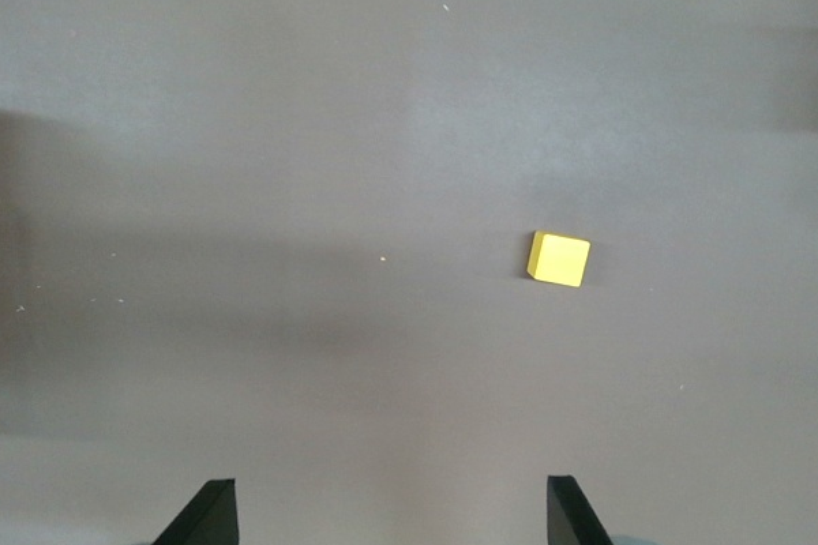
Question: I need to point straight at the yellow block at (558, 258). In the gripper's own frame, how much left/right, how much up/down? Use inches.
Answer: right by 6.0 in, then up by 2.1 in

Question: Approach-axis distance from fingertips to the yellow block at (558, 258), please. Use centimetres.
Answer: roughly 40.0 cm

